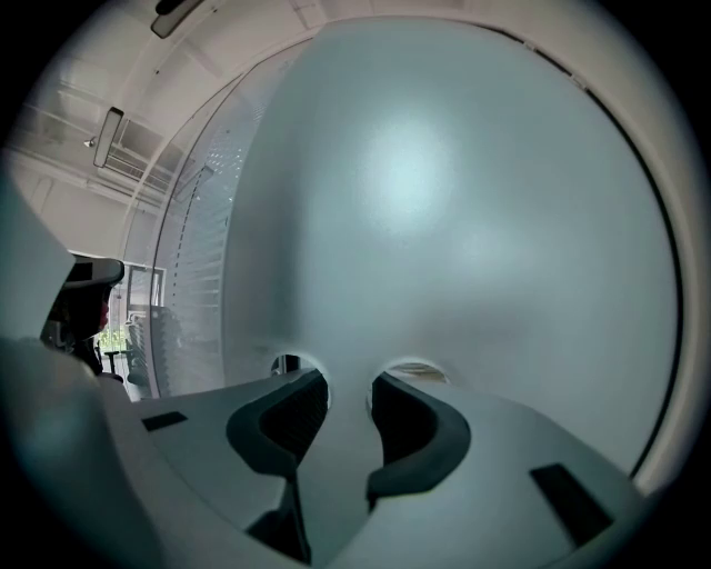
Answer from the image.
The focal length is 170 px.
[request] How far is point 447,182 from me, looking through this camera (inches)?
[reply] Maybe 6.0 inches.
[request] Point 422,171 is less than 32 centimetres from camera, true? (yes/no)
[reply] Yes.
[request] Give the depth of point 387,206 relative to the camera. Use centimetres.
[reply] It's about 16.1 centimetres away.
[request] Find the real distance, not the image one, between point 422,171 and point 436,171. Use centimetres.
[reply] It's about 1.5 centimetres.
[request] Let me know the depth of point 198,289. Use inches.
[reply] Looks like 8.1 inches.
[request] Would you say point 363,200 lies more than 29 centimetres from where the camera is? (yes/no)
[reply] No.
